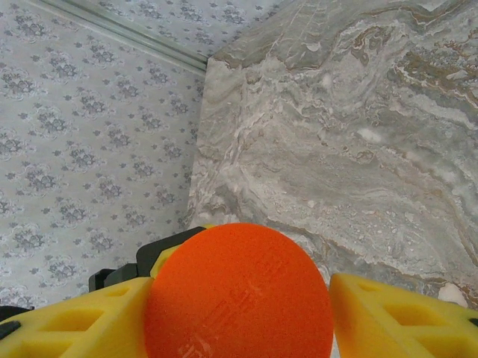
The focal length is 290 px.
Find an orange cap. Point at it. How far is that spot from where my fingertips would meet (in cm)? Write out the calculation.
Where the fingertips would meet: at (243, 289), depth ≈ 9.3 cm
Orange cap: at (240, 292), depth ≈ 7.6 cm
Forward = object depth - fingertip depth = 7.6 - 9.3 = -1.7 cm
Right of the fingertips ≈ -0.1 cm
Down from the fingertips ≈ -0.6 cm
Straight-line distance = sqrt(forward^2 + right^2 + down^2) = sqrt((-1.7)^2 + (-0.1)^2 + (-0.6)^2) = 1.8 cm
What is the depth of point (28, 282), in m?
0.551
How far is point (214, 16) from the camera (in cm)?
59.0
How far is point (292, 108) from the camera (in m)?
0.452
